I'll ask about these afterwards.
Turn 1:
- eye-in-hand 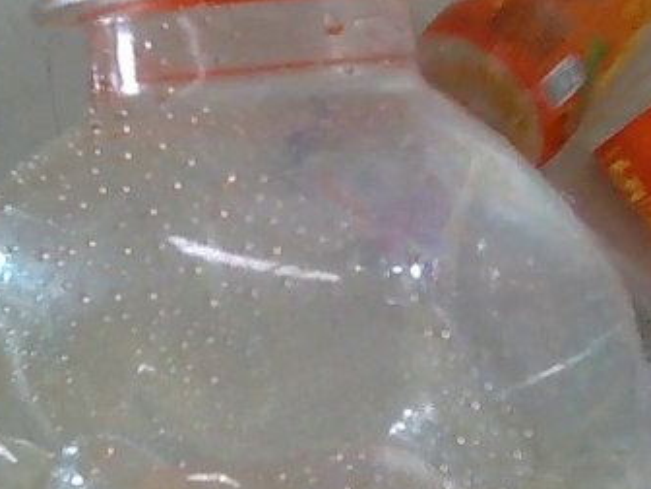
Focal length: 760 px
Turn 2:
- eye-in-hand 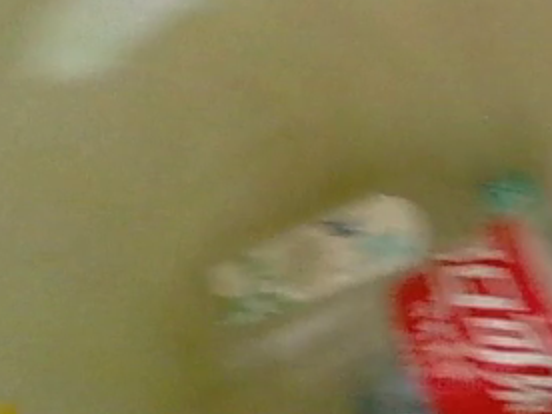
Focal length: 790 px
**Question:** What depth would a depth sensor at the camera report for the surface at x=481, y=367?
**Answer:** 0.215m

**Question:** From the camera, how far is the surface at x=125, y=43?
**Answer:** 0.202m

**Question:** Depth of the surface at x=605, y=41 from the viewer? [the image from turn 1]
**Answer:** 0.255m

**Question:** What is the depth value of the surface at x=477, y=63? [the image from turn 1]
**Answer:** 0.247m

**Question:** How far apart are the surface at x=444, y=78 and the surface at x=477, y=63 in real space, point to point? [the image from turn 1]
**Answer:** 0.017m

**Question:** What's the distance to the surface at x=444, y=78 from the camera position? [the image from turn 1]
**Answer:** 0.262m

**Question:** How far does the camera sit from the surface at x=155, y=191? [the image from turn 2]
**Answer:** 0.251m

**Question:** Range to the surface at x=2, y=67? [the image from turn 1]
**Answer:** 0.300m

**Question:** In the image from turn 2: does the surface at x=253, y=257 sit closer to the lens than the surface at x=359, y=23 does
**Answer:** No

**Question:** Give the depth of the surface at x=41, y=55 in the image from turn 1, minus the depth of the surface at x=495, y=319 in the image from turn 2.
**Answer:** 0.087m

